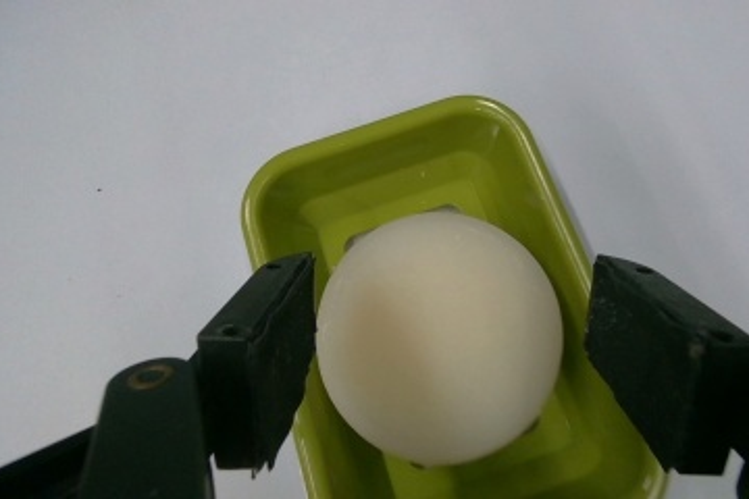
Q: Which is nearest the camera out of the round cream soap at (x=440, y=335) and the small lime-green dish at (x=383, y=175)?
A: round cream soap
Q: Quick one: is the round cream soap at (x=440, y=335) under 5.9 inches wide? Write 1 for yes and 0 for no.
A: 1
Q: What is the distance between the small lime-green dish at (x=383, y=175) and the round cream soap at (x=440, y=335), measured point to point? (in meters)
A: 0.065
